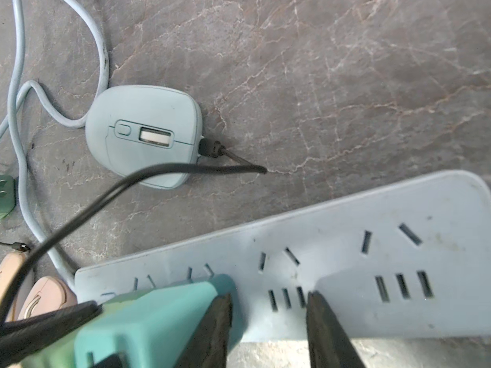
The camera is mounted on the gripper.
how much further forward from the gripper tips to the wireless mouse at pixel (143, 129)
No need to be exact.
0.08 metres
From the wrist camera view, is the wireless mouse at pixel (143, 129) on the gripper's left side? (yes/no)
yes
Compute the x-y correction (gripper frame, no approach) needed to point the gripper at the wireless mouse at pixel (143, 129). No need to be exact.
0.07 metres left, 0.03 metres up
